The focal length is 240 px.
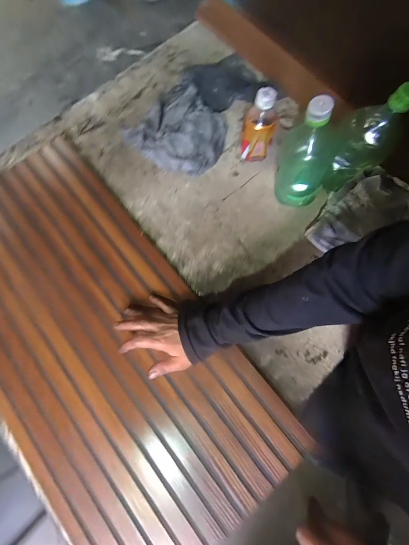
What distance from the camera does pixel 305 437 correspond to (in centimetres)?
38.5

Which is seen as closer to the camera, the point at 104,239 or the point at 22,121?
the point at 104,239

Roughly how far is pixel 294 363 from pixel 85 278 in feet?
1.343

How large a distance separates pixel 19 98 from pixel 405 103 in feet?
6.836

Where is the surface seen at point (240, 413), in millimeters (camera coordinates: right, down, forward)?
(59, 232, 398)

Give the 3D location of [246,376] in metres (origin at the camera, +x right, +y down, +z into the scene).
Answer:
(0.072, 0.176, 0.410)

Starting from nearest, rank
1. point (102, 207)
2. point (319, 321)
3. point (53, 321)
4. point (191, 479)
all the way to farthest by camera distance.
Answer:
point (319, 321) → point (191, 479) → point (53, 321) → point (102, 207)

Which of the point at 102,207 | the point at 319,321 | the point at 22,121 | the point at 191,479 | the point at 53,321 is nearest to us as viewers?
the point at 319,321

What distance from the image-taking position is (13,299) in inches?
17.60

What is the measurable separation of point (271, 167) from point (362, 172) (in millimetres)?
168

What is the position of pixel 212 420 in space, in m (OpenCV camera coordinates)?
(0.013, 0.243, 0.397)

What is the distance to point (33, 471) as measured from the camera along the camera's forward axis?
0.382 meters

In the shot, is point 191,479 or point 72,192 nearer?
point 191,479

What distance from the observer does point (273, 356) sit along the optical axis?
428mm

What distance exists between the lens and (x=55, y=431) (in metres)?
0.391

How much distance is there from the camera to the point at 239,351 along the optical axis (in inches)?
16.32

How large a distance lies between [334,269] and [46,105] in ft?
7.085

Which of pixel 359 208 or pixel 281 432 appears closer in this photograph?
pixel 281 432

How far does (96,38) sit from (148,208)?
5.856 feet

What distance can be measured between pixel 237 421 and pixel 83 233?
17.27 inches

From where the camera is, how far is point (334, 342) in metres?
0.441

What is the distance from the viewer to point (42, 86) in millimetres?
1586

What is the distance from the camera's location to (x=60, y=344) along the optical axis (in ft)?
1.390
